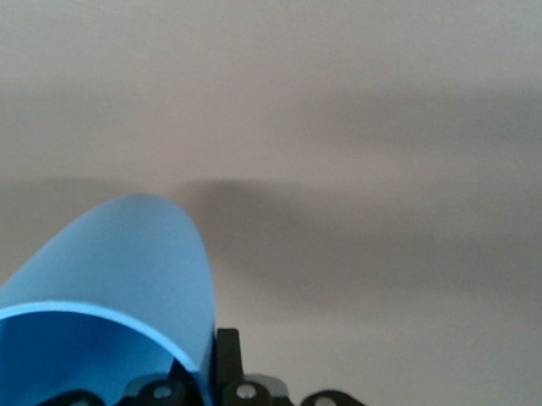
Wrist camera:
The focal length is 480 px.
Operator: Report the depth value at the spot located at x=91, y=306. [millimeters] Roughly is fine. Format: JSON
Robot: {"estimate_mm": 114}
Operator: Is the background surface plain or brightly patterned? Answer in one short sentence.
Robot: The background surface is plain.
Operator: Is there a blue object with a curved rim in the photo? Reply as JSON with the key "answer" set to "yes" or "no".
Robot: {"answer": "yes"}
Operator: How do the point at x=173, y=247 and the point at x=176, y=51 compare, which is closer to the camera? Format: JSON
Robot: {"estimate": "point at x=173, y=247"}
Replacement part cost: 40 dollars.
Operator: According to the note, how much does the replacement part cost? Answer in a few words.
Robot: 40 dollars
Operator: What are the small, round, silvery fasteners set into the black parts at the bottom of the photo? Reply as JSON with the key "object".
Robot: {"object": "screws"}
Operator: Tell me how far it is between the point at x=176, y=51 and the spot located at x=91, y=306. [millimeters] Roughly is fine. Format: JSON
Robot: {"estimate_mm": 168}
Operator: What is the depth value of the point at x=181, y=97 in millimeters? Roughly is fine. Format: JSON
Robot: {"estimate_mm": 253}
